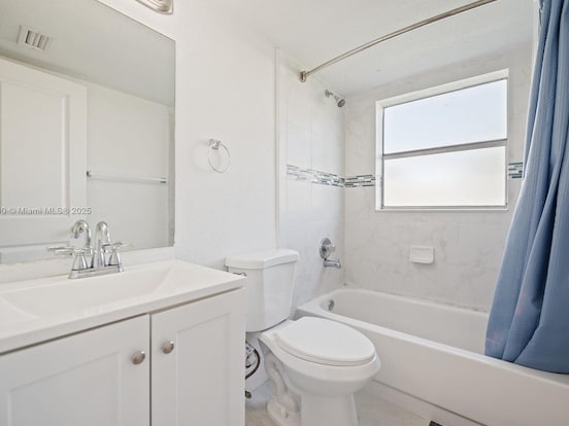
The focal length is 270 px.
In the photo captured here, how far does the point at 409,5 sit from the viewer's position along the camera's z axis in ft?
4.65

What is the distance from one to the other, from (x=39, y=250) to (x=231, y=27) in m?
1.40

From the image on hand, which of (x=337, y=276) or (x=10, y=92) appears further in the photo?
(x=337, y=276)

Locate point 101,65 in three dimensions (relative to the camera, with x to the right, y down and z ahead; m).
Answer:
(-0.73, -0.59, 1.10)

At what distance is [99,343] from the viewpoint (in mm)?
625

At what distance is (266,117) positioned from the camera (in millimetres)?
1735

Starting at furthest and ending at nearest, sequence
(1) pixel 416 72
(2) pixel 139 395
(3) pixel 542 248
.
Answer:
1. (1) pixel 416 72
2. (3) pixel 542 248
3. (2) pixel 139 395

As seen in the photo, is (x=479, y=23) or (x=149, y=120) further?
(x=479, y=23)

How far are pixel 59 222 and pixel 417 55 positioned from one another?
2231mm

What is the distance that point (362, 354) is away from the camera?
114cm

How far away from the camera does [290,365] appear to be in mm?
1190

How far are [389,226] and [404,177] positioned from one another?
45 centimetres

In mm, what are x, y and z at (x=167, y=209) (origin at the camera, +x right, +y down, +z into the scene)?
(-537, -16, 1259)

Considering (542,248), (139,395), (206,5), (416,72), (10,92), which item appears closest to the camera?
(139,395)

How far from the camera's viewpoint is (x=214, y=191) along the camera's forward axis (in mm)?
1443

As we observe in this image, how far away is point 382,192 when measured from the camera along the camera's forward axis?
2.42 m

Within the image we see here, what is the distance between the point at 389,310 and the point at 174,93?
2074 millimetres

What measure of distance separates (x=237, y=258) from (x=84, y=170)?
0.76 m

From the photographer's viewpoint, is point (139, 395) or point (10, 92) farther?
point (10, 92)

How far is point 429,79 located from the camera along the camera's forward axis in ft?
6.84

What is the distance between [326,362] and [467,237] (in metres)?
1.49

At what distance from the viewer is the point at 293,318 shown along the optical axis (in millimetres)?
1906

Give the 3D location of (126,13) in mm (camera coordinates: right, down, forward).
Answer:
(-660, -832, 1143)
